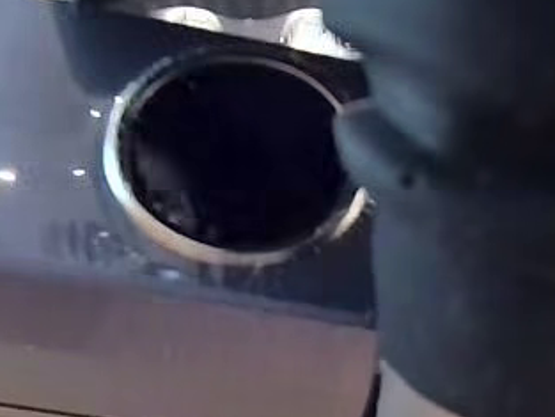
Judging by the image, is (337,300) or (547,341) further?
(337,300)

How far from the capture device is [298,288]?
76 millimetres

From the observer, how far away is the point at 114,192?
0.08m

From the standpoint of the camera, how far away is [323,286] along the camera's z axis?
0.07 m

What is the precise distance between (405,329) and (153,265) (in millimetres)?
39

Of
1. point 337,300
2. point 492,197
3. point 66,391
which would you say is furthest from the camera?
point 66,391

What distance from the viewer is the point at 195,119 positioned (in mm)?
87

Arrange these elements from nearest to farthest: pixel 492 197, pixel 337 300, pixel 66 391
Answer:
pixel 492 197 < pixel 337 300 < pixel 66 391

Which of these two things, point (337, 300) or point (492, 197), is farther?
point (337, 300)

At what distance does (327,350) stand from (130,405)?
7.2cm

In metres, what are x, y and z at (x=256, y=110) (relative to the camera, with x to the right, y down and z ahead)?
(-0.003, -0.014, 0.086)

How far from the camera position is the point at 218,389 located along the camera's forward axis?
0.12 m

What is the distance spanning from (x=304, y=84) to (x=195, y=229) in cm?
2.8

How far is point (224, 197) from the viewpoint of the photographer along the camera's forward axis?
8.2cm

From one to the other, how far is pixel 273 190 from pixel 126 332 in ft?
0.12

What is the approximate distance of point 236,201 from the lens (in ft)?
0.27

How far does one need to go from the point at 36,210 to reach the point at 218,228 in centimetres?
2.7

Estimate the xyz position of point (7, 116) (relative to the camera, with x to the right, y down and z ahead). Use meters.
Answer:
(-0.043, -0.014, 0.096)

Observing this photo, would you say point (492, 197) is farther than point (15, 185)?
No

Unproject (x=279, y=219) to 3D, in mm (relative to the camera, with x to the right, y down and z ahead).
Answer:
(0, 2, 78)

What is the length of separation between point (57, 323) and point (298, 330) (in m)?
0.04

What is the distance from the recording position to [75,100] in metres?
0.10

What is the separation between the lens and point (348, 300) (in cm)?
7.4
